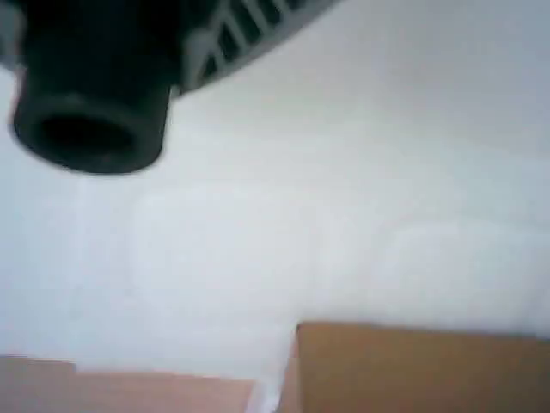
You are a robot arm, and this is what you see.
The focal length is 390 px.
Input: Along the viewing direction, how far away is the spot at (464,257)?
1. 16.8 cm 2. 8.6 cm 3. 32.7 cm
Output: 1
